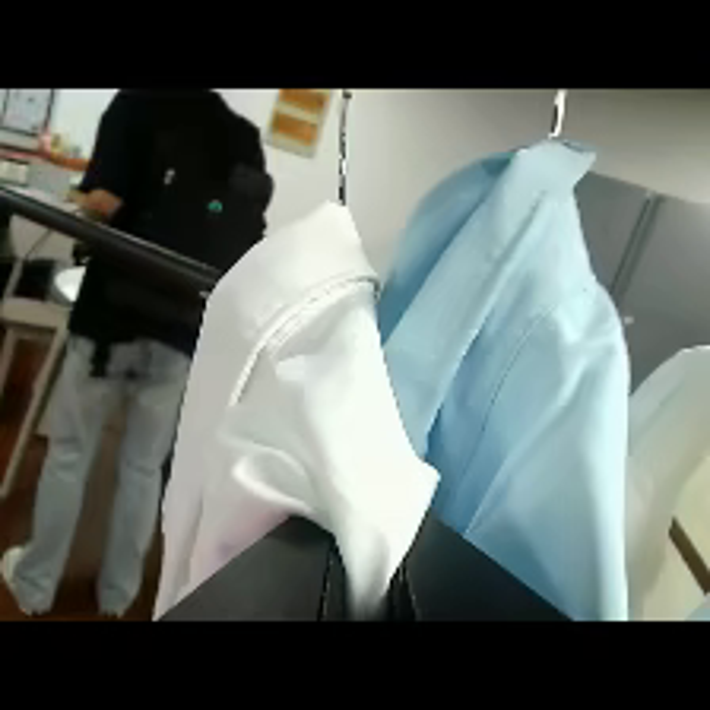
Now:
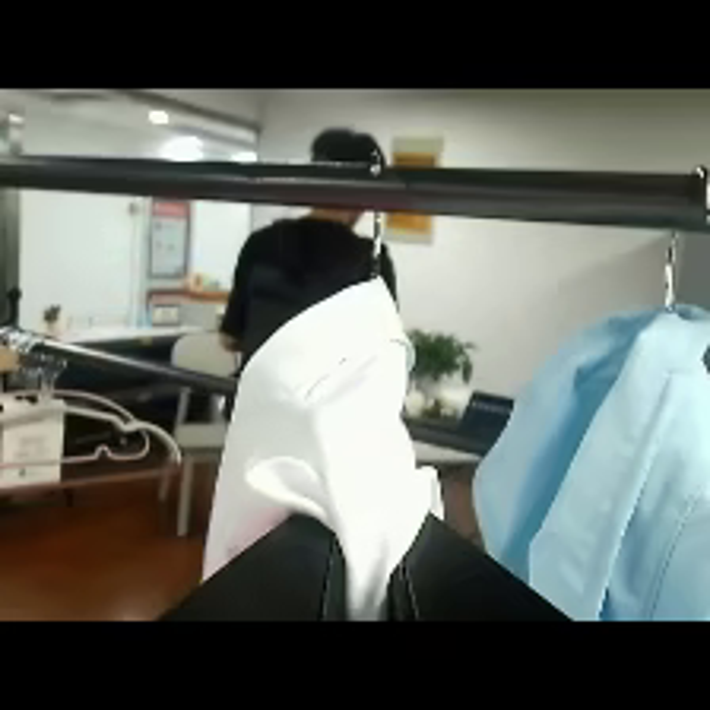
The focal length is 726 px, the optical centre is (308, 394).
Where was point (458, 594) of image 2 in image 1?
on the gripper
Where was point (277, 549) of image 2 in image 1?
on the gripper
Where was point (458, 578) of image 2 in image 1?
on the gripper
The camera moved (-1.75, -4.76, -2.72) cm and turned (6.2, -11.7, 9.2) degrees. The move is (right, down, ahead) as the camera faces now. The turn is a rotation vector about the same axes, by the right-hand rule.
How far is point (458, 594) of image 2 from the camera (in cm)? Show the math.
Same point in image 1: it moves with the camera, so can't triangulate
Estimated depth: about 10.9 cm
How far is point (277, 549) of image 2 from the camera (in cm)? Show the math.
Same point in image 1: it moves with the camera, so can't triangulate
Estimated depth: about 12.3 cm
